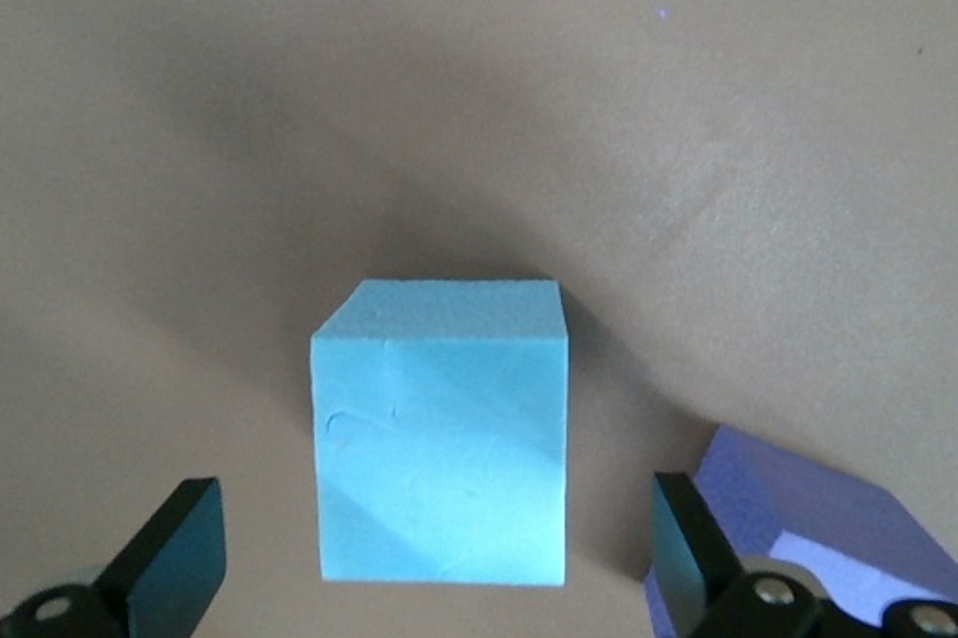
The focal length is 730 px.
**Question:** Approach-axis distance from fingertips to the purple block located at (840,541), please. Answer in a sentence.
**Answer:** The remaining forward travel before the fingers are even with the purple block located at (840,541) is 1.1 cm.

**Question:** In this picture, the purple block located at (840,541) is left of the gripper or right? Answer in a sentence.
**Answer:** The side of the gripper that the purple block located at (840,541) is on is the right.

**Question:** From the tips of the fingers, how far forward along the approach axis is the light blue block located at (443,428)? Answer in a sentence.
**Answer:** Projected onto the approach axis, the distance from the fingertips to the light blue block located at (443,428) comes to 0.8 cm.

